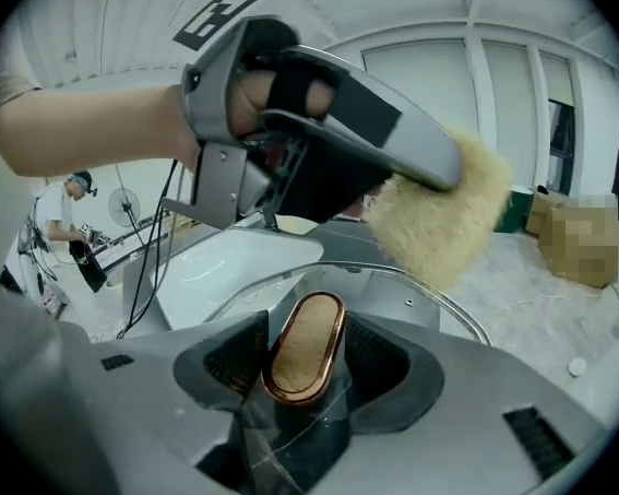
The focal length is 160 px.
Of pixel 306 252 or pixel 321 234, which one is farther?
pixel 321 234

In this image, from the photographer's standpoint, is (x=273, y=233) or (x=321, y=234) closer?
(x=321, y=234)

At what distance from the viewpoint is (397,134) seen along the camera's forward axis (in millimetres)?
70

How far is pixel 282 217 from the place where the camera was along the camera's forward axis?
392mm

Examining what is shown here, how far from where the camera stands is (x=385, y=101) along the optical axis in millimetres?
65

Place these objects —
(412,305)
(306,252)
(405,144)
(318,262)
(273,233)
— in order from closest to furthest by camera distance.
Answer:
(405,144), (412,305), (318,262), (306,252), (273,233)

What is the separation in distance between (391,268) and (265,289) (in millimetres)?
181

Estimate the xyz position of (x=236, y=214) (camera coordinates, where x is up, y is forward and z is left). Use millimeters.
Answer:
(22, 103, 49)

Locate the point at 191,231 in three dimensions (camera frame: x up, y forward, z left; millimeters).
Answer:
(60, 586, 481)

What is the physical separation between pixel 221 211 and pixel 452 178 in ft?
0.495

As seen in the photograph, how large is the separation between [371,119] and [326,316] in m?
0.100

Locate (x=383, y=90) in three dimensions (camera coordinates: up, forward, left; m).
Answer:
(0.083, 0.062, -0.040)

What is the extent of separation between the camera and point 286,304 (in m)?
0.207

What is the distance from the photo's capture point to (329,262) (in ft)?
0.835

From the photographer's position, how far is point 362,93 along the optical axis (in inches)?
2.54

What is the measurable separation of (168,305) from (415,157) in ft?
1.285

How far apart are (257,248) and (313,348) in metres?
0.358

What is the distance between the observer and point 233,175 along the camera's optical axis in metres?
0.094

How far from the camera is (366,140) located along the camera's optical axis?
74 millimetres

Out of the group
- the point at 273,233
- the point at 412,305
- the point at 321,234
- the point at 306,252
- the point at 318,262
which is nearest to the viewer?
the point at 412,305

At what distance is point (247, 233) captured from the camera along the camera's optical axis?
485 mm

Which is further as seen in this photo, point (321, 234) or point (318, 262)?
point (321, 234)

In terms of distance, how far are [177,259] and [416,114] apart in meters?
0.579
